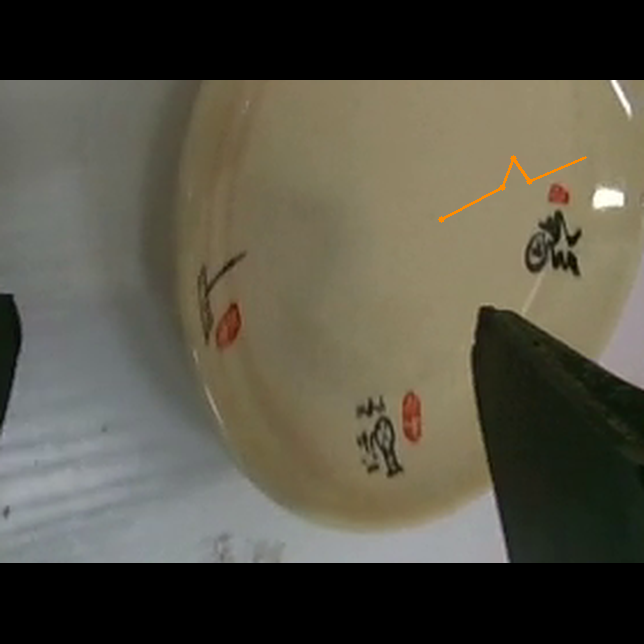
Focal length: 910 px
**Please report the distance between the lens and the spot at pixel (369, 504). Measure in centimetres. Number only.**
21.0

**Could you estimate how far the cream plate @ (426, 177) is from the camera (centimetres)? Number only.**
20.7

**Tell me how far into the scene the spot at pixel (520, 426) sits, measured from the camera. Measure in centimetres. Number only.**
12.0

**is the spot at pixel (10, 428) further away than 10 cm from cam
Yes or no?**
Yes.

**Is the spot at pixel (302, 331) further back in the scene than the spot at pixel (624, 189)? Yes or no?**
No.

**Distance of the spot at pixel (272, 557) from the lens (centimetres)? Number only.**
21.4

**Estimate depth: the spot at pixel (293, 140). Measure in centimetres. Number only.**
17.7

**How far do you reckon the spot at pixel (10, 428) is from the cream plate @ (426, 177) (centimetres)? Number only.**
10.6

